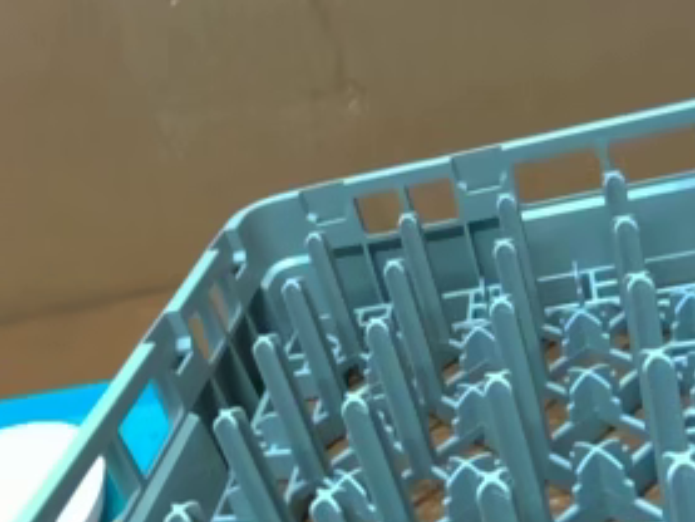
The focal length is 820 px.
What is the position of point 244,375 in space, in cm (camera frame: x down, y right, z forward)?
(6.2, -5.6, 44.0)

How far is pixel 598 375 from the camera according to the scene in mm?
366

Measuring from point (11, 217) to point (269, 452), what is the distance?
0.419m

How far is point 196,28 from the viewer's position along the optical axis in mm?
599

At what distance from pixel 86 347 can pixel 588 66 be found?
43.8 cm

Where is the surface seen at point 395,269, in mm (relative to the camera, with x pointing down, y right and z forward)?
(5, 24, 419)

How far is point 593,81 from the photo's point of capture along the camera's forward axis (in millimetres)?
560

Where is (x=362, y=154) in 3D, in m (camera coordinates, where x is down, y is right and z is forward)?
(-0.080, 0.011, 0.619)

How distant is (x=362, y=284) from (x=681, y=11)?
0.272m

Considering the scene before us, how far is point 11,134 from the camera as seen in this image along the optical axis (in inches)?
26.53

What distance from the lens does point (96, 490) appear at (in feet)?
1.357

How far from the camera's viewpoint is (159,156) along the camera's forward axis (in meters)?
0.655

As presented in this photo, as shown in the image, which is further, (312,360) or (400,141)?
(400,141)

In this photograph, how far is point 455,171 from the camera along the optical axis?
1.549 feet

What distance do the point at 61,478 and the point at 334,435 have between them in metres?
0.168

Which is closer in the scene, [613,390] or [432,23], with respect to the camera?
[613,390]

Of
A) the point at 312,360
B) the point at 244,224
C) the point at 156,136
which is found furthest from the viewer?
the point at 156,136

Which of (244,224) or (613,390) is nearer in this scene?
(613,390)

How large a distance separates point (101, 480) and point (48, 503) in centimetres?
14.3

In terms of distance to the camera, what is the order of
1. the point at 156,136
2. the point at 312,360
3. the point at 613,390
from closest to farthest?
the point at 613,390 < the point at 312,360 < the point at 156,136

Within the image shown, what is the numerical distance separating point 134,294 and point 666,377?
54.2 centimetres

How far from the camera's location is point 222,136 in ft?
2.088

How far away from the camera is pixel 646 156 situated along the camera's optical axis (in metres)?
0.575
